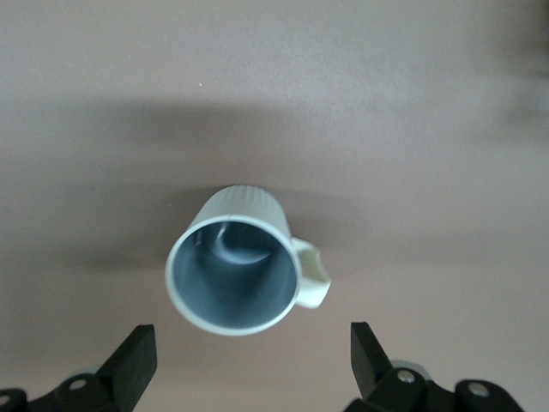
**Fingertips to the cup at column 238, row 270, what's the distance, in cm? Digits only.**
11

